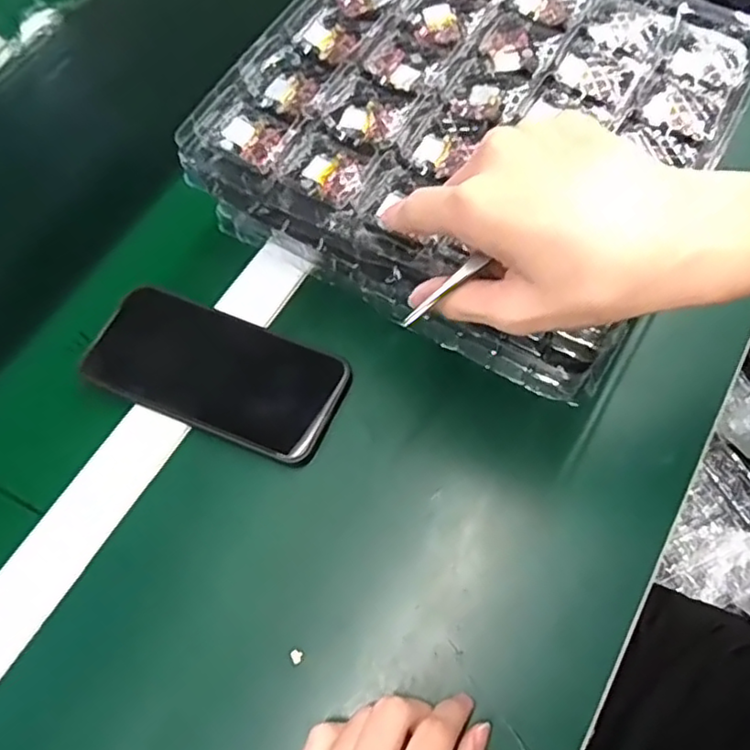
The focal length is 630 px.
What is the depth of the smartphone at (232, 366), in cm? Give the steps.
Edge pixels: (104, 327), (331, 419)
Real span across the line of sight ≈ 15.9 cm
Span in pixels = √((331 − 104)² + (419 − 327)²) = 245 px
Depth = focal length × real span / span in pixels = 630 × 15.9 / 245 = 40.9 cm
